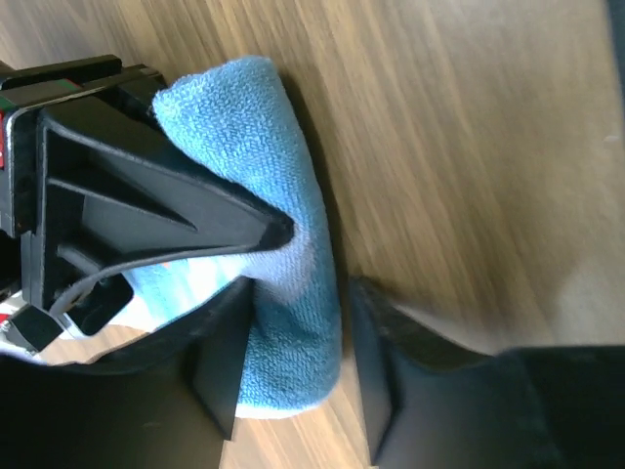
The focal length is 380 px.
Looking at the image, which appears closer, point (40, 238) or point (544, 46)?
point (544, 46)

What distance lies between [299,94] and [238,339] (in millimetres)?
84

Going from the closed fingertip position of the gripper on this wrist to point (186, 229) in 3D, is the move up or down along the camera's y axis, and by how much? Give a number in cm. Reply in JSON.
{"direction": "up", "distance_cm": 2.0}

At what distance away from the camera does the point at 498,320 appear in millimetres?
122

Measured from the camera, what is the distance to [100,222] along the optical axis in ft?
0.471

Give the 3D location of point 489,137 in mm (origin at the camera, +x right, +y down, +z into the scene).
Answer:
(47, -28, 102)

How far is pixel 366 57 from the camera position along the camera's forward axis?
0.112 m

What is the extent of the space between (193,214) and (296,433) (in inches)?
6.28

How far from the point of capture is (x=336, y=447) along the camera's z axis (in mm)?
207

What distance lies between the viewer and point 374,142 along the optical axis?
122 mm

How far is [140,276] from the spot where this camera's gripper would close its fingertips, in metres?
0.113

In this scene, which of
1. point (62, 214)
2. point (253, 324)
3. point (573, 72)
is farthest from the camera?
point (62, 214)

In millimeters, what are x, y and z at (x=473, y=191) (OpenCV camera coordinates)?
(46, -14, 111)

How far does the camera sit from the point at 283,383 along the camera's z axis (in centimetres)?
14.5

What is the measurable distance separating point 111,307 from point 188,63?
0.142 metres

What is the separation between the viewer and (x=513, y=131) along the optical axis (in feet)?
0.323

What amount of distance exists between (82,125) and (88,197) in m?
0.034

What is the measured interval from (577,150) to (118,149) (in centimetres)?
12.6

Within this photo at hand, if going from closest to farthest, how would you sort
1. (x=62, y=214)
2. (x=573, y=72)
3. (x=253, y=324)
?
(x=573, y=72), (x=253, y=324), (x=62, y=214)

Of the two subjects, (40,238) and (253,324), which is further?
(40,238)

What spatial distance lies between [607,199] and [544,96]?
0.098 feet

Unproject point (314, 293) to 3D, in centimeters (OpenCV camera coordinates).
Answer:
(0.0, 1.9, 13.8)

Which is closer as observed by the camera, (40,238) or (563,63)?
(563,63)

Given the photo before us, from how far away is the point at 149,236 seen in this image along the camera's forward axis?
13.9 cm

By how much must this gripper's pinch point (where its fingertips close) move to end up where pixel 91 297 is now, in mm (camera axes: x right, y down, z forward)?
(-117, 15, 58)

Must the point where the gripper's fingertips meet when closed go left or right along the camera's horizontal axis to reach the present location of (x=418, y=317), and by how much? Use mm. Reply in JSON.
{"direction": "right", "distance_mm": 44}

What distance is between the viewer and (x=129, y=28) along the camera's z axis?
0.167 metres
